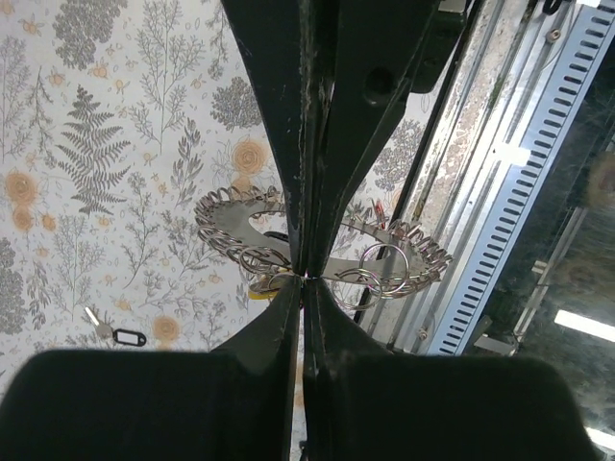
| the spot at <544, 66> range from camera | 37.5 cm |
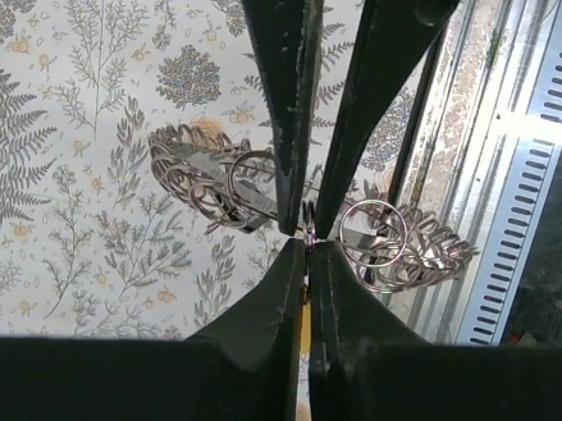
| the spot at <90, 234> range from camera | 50.9 cm |
